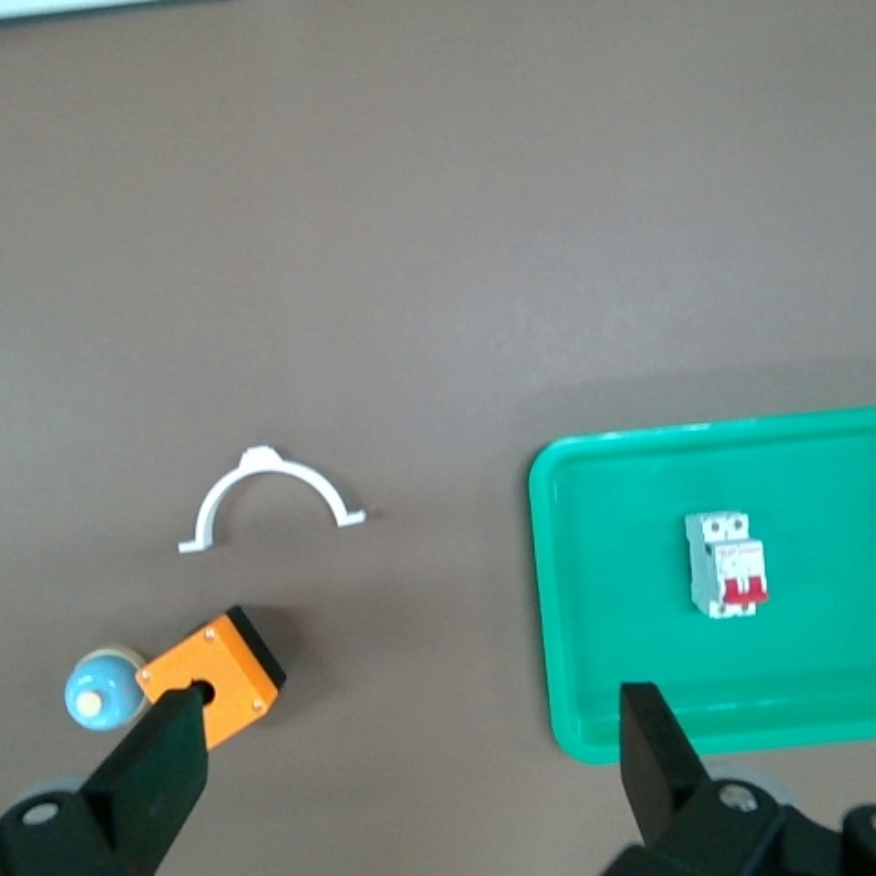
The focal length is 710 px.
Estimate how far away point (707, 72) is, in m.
0.56
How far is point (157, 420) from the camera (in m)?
0.58
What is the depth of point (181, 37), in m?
0.56
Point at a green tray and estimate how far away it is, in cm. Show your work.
Location: (853, 652)
Opposite edges: (735, 422), (766, 747)
Apparent span = sqrt((766 - 735)^2 + (747 - 422)^2) = 326 px
Real span ≈ 26.1 cm
Depth = focal length * real span / apparent span = 710 * 26.1 / 326 = 56.8 cm
